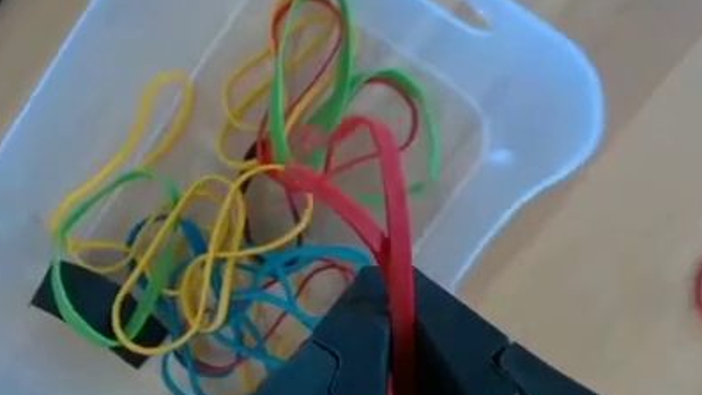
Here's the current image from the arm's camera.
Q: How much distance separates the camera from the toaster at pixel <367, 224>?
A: I can't spot any toaster.
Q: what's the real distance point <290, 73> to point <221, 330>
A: Looks like 0.109 metres.
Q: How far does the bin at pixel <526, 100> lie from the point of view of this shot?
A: That's 0.238 metres.
